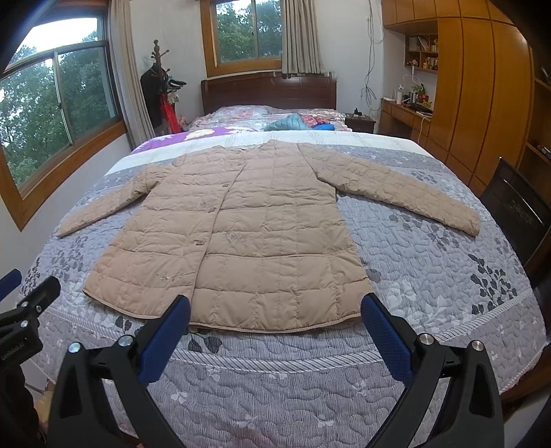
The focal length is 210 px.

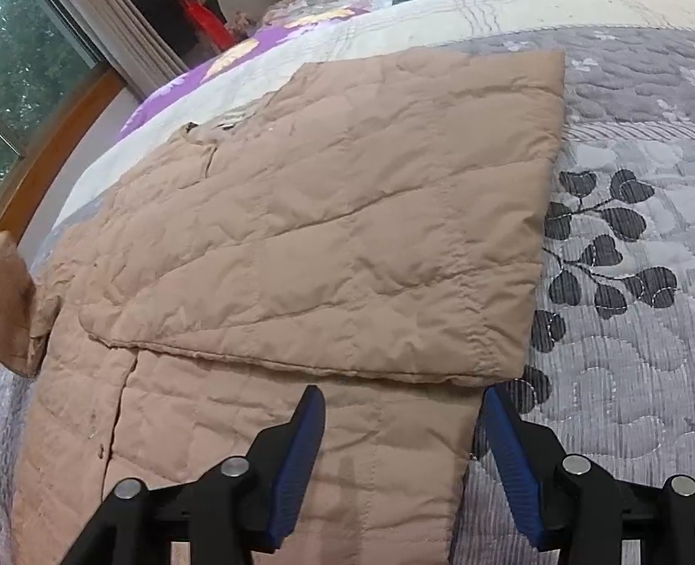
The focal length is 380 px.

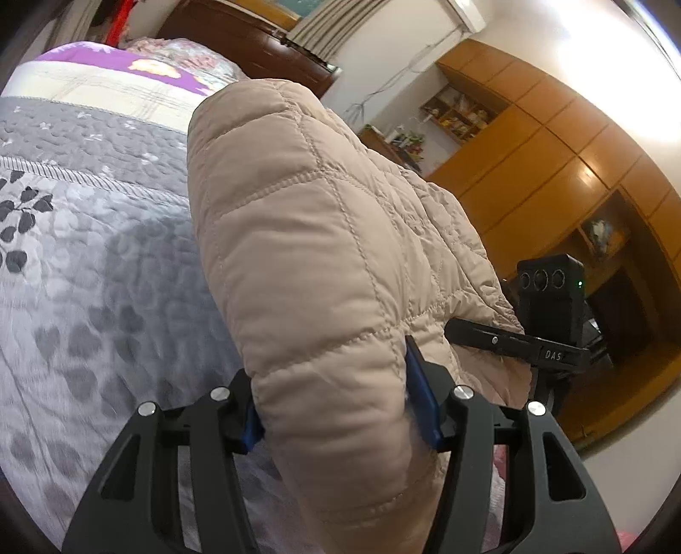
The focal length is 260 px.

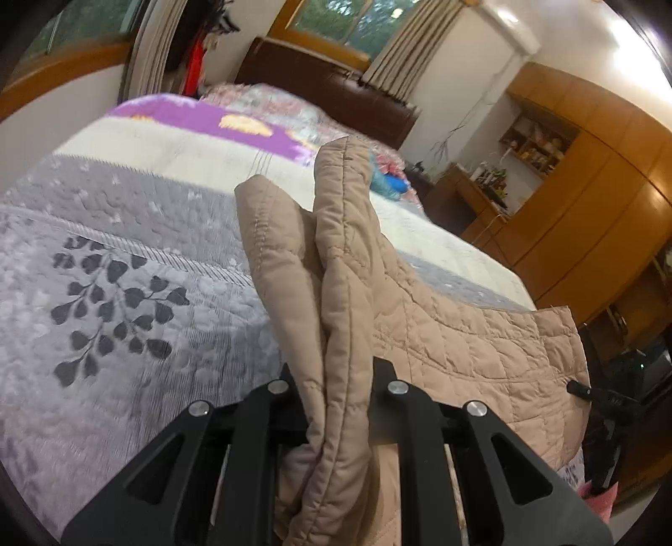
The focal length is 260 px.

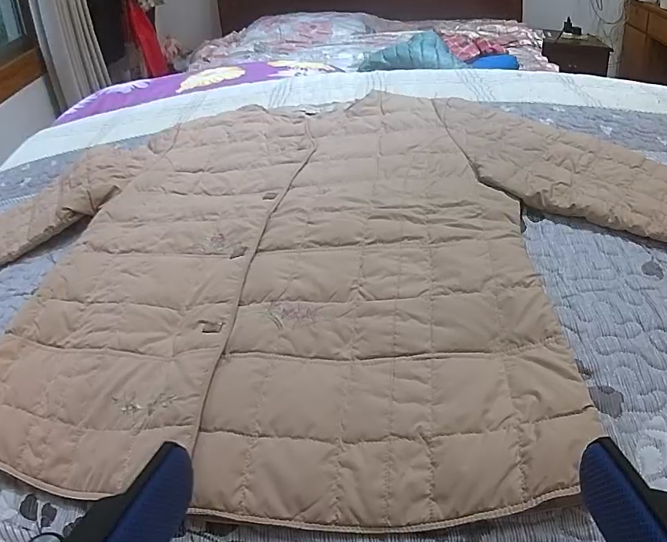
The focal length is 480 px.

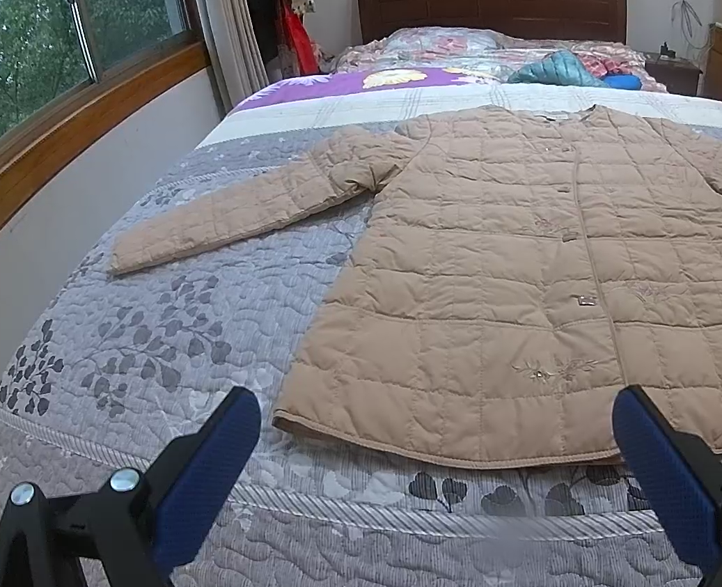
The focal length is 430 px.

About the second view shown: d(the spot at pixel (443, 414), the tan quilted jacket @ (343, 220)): 0.11 m.
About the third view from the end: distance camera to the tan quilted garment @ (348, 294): 0.10 m.
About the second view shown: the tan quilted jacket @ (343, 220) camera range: 0.19 m.
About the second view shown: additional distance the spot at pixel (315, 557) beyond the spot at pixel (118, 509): 0.08 m.
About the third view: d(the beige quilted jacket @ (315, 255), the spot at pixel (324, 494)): 0.09 m.
